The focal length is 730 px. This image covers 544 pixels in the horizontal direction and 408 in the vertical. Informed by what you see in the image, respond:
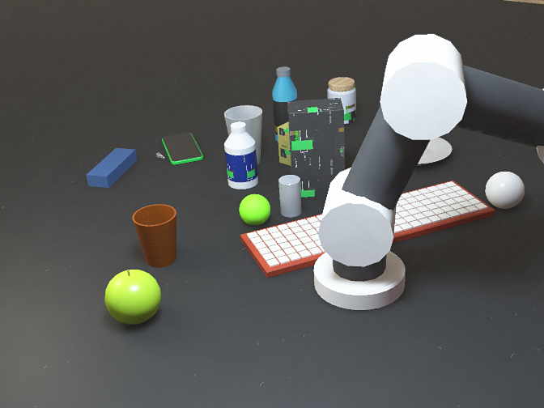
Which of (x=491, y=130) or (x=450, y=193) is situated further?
(x=450, y=193)

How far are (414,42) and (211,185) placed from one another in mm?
619

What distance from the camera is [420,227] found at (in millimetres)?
1271

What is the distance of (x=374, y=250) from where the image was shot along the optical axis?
3.455 ft

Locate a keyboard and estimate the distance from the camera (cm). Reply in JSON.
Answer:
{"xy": [410, 223], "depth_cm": 127.6}

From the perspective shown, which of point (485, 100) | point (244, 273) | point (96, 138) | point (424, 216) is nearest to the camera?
point (485, 100)

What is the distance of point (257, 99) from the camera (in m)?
1.900

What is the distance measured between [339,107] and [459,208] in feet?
0.922

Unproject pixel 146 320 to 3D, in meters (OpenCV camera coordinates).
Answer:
(-0.187, 0.173, 1.087)

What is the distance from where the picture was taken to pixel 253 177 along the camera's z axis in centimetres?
146.5

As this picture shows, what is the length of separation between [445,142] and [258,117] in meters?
0.398

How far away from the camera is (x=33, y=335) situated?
43.02 inches

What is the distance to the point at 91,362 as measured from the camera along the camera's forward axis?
1.032 metres

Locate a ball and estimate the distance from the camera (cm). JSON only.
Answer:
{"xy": [504, 189], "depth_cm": 129.5}

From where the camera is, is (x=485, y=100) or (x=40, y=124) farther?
(x=40, y=124)

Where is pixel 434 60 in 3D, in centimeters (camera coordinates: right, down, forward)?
(20.0, -17.7, 91.0)

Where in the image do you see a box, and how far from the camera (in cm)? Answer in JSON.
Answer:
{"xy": [316, 143], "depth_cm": 136.5}

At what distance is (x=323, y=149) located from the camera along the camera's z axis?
1.371 m

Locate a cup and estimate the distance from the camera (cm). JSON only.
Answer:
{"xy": [157, 235], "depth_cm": 119.5}

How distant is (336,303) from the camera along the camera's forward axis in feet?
3.623

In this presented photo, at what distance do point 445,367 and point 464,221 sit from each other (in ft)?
1.241
